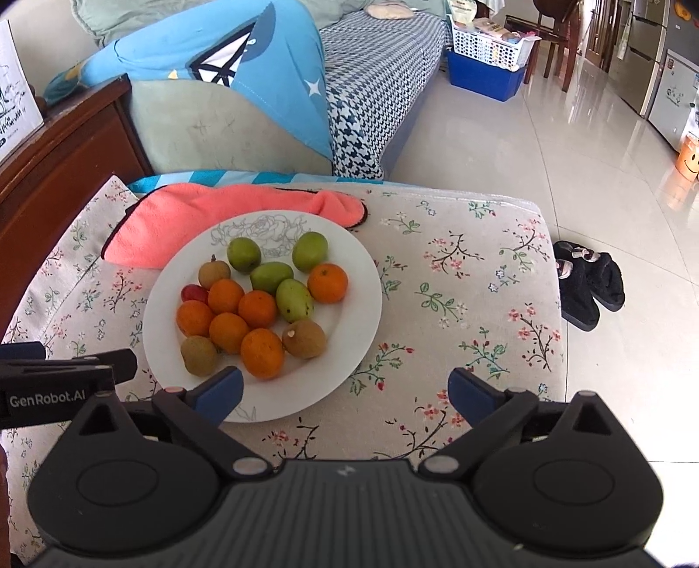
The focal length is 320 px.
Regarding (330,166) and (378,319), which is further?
(330,166)

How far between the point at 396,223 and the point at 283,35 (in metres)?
0.239

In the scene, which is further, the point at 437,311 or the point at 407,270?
the point at 407,270

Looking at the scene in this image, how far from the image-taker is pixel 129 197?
386 mm

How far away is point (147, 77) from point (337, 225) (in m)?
0.357

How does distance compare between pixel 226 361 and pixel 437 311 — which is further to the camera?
pixel 437 311

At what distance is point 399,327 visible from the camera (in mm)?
251

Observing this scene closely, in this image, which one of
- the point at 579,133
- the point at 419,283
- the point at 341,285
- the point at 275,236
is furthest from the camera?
the point at 579,133

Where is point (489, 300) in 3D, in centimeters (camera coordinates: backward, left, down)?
(-26.0, -12.4, 0.6)

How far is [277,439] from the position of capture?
20.2 centimetres

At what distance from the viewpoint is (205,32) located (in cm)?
25.5

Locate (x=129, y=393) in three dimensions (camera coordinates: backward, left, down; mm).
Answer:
(-224, 184, 85)

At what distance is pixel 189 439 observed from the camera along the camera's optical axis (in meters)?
0.062

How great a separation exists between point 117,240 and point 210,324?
0.185m

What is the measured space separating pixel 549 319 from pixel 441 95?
1483 mm

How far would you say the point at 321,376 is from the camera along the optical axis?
21.7 centimetres

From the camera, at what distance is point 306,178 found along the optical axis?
0.386 metres

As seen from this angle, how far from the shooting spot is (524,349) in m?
0.231

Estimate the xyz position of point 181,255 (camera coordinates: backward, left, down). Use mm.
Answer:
(-288, 158, -37)

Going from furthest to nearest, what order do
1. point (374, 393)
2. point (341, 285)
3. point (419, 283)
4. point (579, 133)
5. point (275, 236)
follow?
point (579, 133) > point (275, 236) > point (419, 283) > point (341, 285) > point (374, 393)

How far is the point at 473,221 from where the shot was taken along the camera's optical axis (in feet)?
1.041

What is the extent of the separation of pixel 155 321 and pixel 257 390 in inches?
4.59

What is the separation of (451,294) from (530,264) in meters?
0.093
